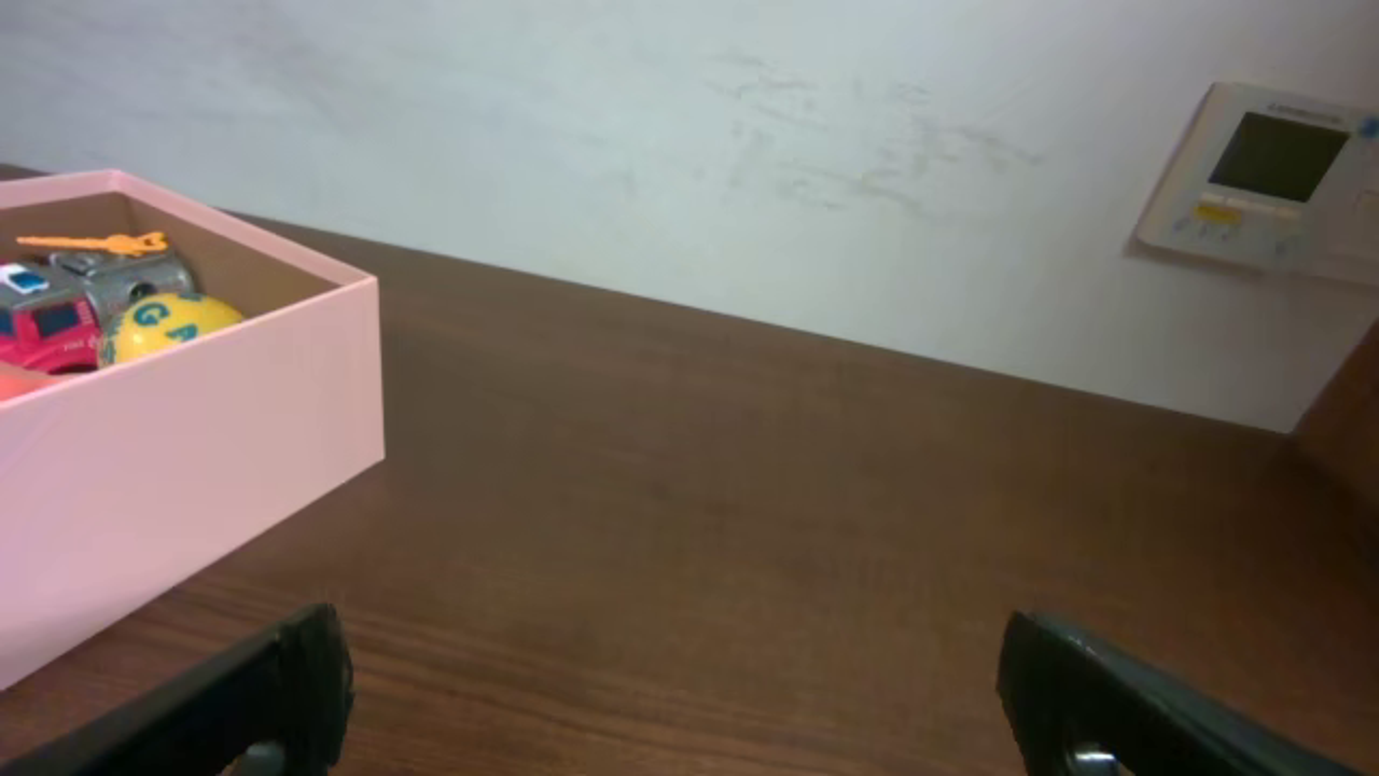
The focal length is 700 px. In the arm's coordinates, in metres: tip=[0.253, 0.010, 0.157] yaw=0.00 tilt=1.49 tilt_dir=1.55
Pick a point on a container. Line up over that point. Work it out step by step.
Container: at (197, 432)
Going straight down, the gripper lands: below the picture
Error right in the picture ≈ -0.169 m
Error up in the picture ≈ 0.154 m
Picture right, in the arm's axes = (cos(yaw), sin(yaw)) = (cos(0.00), sin(0.00)) = (1.000, 0.000)
Picture up, in the arm's axes = (-sin(yaw), cos(yaw)) = (0.000, 1.000)
Move = error right · picture right + error up · picture up = -0.169 · (1.000, 0.000) + 0.154 · (0.000, 1.000) = (-0.169, 0.154) m
Goal = tip + move = (0.253, 0.010) + (-0.169, 0.154) = (0.084, 0.164) m
Length of the move = √((-0.169)² + 0.154²) = 0.229 m
Lined up to begin with (within 0.02 m)? 0.229 ≥ 0.02, so no
